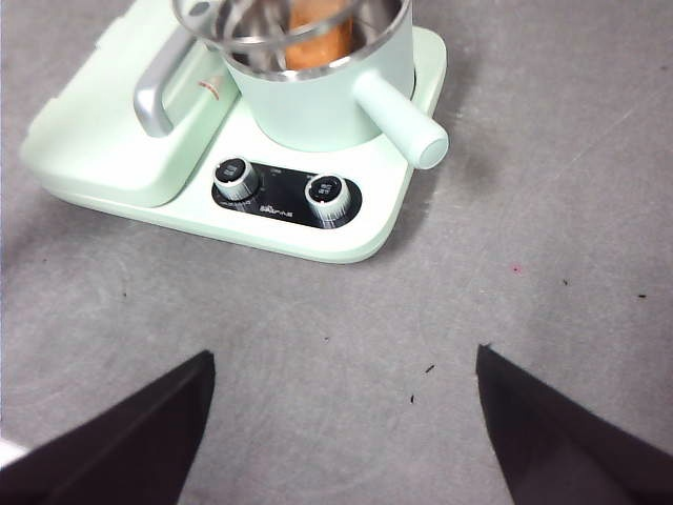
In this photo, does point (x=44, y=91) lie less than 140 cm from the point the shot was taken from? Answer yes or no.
yes

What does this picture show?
A pale mint-green electric cooker with a pot holding an orange-brown item sits on a speckled grey surface, with two dark gripper fingers in the foreground.

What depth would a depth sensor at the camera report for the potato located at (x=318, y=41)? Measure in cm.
I'd say 36.6 cm.

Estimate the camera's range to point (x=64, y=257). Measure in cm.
Maybe 47.7 cm.

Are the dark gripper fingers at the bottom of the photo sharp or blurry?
Blurry

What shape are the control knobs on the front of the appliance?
Round, like short cylinders

